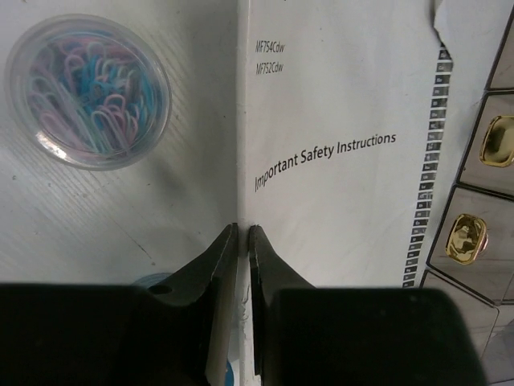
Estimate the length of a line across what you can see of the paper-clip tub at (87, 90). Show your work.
Real size ≈ 5.8 cm
Opposite edges: (57, 157), (117, 24)
Size in pixels = √((117 − 57)² + (157 − 24)²) = 146 px
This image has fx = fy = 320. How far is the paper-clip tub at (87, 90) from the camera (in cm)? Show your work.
Depth = focal length × real size / size in pixels = 320 × 5.8 / 146 = 12.7 cm
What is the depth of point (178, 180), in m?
0.194
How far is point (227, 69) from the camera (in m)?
0.186
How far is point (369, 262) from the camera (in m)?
0.261
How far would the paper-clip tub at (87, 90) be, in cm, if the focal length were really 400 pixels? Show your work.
Depth = focal length × real size / size in pixels = 400 × 5.8 / 146 = 15.9 cm
